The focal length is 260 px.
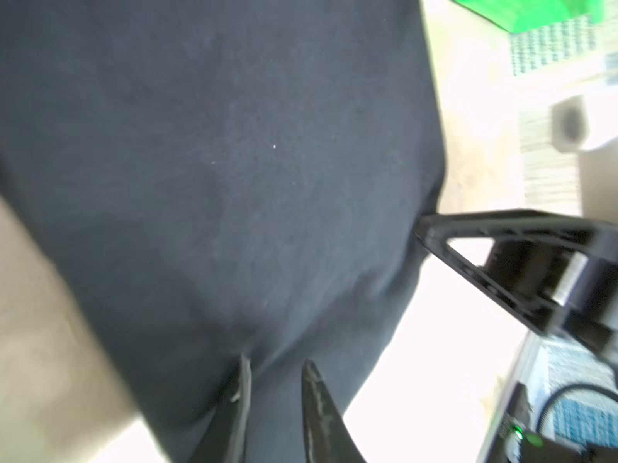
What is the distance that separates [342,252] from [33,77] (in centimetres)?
12.7

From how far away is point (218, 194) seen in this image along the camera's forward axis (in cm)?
9.1

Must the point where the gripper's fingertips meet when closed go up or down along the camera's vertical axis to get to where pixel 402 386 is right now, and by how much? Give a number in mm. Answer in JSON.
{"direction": "down", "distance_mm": 65}

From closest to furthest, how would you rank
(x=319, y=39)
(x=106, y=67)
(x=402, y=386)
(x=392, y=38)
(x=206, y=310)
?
1. (x=106, y=67)
2. (x=206, y=310)
3. (x=319, y=39)
4. (x=392, y=38)
5. (x=402, y=386)

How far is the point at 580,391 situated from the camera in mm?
571

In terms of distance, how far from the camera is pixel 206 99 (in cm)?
8.7

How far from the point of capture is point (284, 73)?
0.109 meters

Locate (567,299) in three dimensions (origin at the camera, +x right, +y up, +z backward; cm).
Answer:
(14.2, -3.5, -16.5)

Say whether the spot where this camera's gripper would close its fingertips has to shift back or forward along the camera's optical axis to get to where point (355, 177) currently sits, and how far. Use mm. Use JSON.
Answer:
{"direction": "forward", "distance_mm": 49}

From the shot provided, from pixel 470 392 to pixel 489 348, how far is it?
7.0 centimetres

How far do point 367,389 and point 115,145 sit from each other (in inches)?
7.59

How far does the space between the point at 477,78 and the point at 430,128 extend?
19.6cm

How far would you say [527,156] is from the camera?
0.536 meters

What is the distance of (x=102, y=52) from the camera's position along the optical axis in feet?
0.221

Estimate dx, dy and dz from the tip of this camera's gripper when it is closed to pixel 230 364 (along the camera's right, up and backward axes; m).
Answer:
(-0.021, -0.004, -0.012)

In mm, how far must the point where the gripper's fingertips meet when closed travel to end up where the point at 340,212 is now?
75

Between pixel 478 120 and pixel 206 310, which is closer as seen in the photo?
pixel 206 310

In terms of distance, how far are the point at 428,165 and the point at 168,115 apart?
0.658 feet

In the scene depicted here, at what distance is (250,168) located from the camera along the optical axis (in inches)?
3.91

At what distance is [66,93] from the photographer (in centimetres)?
6.3

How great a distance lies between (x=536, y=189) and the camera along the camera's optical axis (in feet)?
1.768

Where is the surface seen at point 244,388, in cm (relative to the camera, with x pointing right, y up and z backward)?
(-2.0, -4.4, -7.7)

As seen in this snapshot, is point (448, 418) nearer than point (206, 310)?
No

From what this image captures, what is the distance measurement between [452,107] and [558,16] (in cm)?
27.1

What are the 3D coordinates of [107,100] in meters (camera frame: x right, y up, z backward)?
(-0.060, 0.036, -0.069)

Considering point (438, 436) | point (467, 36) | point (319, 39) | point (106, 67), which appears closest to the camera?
point (106, 67)

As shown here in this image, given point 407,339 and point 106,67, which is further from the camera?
point 407,339
